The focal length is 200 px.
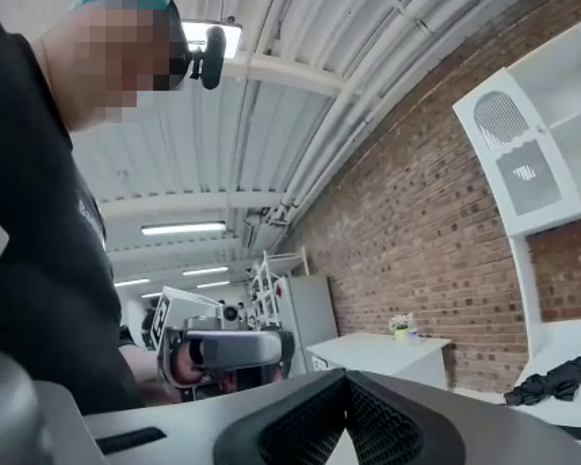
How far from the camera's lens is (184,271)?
484.3 cm

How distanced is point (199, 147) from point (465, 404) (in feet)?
8.805

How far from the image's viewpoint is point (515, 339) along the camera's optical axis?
55.0 cm

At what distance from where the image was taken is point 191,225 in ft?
10.685

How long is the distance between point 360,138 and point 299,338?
222.8 cm

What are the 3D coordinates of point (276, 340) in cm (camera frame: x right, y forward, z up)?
(-1.4, 15.2, -8.5)

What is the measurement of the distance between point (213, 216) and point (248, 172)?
4.085 feet

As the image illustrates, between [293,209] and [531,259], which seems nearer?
[531,259]

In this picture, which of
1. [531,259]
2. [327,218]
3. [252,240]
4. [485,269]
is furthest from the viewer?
[252,240]

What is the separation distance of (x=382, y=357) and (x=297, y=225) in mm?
2815

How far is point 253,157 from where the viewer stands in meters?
2.596

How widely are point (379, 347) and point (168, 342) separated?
58.96 inches

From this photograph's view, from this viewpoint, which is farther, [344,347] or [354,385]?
[344,347]

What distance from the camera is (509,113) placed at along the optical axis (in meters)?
0.456

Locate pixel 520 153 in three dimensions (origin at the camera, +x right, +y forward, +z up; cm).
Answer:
(78.7, 43.6, 34.0)

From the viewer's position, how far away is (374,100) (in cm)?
143.9

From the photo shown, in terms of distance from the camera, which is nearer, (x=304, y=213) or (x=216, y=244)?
(x=304, y=213)

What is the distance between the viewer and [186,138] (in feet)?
6.948

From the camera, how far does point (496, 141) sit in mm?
524

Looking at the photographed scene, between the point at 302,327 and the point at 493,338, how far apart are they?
1.934 m

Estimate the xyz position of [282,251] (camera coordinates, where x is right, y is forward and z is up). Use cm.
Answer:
(-19.2, 474.8, -42.7)

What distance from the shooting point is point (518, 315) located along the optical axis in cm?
56.2

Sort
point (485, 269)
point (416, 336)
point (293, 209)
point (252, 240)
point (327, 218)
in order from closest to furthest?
1. point (485, 269)
2. point (416, 336)
3. point (327, 218)
4. point (293, 209)
5. point (252, 240)
